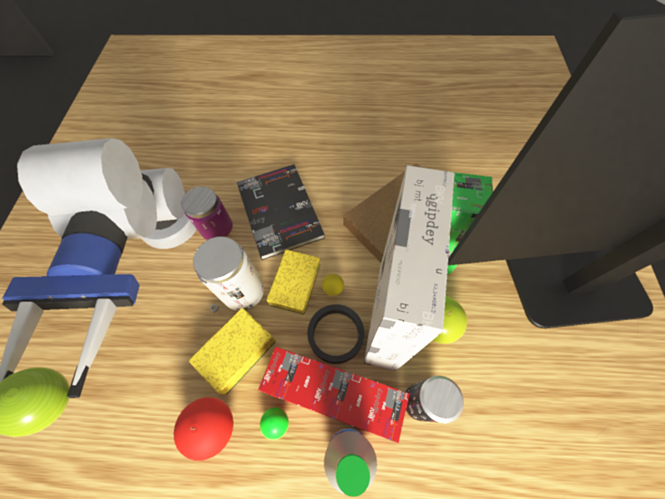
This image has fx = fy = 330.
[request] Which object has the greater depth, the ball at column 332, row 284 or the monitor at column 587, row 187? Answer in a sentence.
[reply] Comparing how far the ball at column 332, row 284 and the monitor at column 587, row 187 are from the camera, the farther is the ball.
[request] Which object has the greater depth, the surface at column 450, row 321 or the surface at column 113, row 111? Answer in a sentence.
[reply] Comparing how far the surface at column 450, row 321 and the surface at column 113, row 111 are from the camera, the farther is the surface at column 113, row 111.
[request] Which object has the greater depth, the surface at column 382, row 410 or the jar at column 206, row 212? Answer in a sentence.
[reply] Comparing how far the surface at column 382, row 410 and the jar at column 206, row 212 are from the camera, the farther is the jar at column 206, row 212.
